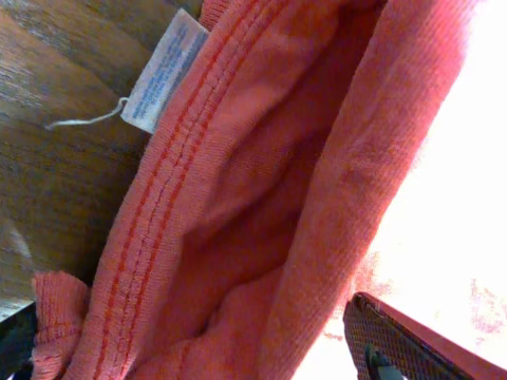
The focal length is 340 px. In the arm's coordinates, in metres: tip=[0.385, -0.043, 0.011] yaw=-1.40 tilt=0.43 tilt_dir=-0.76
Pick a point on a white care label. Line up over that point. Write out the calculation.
White care label: pixel (167, 72)
Spot straight below the gripper: (195, 299)
Error right in the picture ~ -0.005 m
Error up in the picture ~ 0.066 m
Picture right, in the arm's axes = (cos(yaw), sin(yaw)) = (cos(-1.40), sin(-1.40)) = (0.170, -0.985)
Picture up, in the arm's axes = (-sin(yaw), cos(yaw)) = (0.985, 0.170)
Move = error right * picture right + error up * picture up = -0.005 * (0.170, -0.985) + 0.066 * (0.985, 0.170) = (0.064, 0.016) m
Target = tip + move = (0.385, -0.043) + (0.064, 0.016) = (0.449, -0.027) m
Length of the move = sqrt(0.064**2 + 0.016**2) = 0.066 m
Lined up already (within 0.02 m)? 0.066 >= 0.02, so no
